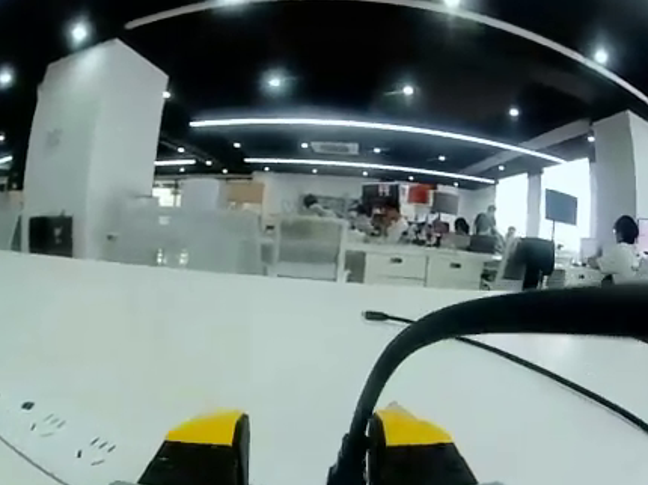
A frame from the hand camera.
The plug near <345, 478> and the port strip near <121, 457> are 0.4 ft apart.
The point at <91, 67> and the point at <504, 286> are 12.4 ft apart.
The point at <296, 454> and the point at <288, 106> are 17.1 ft apart.
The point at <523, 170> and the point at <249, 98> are 16.5 ft apart.
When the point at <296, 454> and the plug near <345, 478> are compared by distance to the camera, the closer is the plug near <345, 478>.
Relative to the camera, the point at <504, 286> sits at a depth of 6.1 ft.
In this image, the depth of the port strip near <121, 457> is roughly 0.4 ft.
